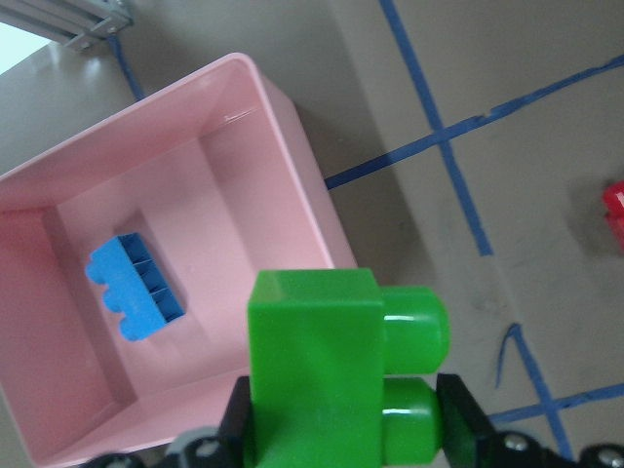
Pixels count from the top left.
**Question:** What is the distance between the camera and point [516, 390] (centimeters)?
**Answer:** 37.6

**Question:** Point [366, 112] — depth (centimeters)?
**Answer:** 37.8

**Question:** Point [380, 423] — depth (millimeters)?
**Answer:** 133

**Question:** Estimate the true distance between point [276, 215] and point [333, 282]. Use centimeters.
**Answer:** 27.2

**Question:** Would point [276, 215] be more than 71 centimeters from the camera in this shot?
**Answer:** No.

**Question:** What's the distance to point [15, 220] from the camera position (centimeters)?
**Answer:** 44.9

